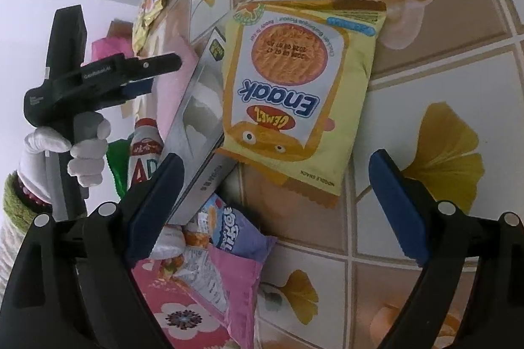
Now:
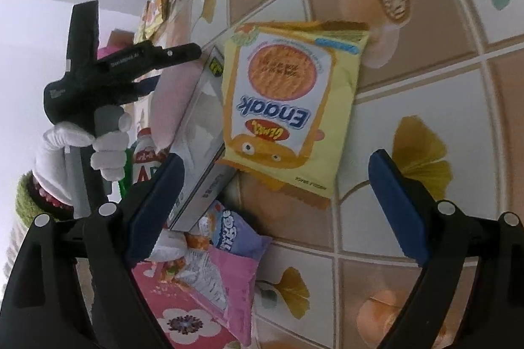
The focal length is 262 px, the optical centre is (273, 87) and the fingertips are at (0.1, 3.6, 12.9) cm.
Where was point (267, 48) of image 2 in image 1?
[273, 27]
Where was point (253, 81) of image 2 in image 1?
[257, 64]
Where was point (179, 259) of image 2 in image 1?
[177, 257]
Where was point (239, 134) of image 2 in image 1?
[240, 121]
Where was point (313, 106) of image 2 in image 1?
[323, 92]
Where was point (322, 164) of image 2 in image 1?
[331, 156]
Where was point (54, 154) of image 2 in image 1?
[36, 157]
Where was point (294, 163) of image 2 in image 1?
[300, 155]
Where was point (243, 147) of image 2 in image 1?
[244, 136]
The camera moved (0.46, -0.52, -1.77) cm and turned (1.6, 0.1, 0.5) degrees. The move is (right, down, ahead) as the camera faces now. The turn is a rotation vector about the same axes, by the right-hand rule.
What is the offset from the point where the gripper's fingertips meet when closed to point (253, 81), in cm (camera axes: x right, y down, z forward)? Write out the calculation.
Same point in image 1: (257, 64)
Lens distortion: small
With the camera's turn undone = (257, 64) rotated by (-1.6, -0.1, -0.5) degrees = (256, 71)
Shift in y = 71 − 81 = -10 px
Pixels from centre = 71 − 87 = -16 px
Depth = (focal length × move down − pixels from centre × move ahead) ÷ shift = (262 × (-0.52) − (-16) × (-1.77)) ÷ (-10) = (-136.24 − 28.32) ÷ (-10) = -164.56 ÷ (-10) = 16.5 cm
Right of the camera = (x − centre x) × depth ÷ focal length = (253 − 273) × 16.5 ÷ 262 = -1.3 cm
Down from the camera = (y − centre y) × depth ÷ focal length = (81 − 87) × 16.5 ÷ 262 = -0.4 cm
From the fingertips = (right, down, depth) − fingertips = (-1.3, -0.4, 16.5) − (0.1, 3.6, 12.9) = (-1.4, -4.0, 3.6) cm
Would the fingertips close on that exact spot? no
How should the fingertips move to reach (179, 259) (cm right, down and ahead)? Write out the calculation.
Same point in image 1: (177, 257)
Lens distortion: too large to triangulate
Depth ≈ 25.4 cm
Right of the camera ≈ -11.5 cm
Down from the camera ≈ 21.1 cm
From the fingertips = (right, down, depth) − fingertips = (-11.5, 21.1, 25.4) − (0.1, 3.6, 12.9) = (-11.6, 17.5, 12.5) cm
Would the fingertips close on that exact spot? no
